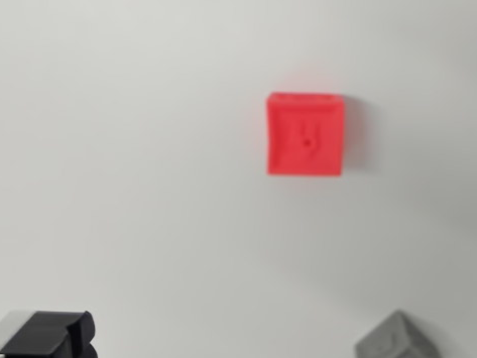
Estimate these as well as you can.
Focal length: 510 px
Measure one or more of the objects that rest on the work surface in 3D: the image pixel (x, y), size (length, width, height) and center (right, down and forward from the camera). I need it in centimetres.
- red cube: [306, 130], [5.4, 5.2, 5.4], [5.1, -3.7, 37.9] cm

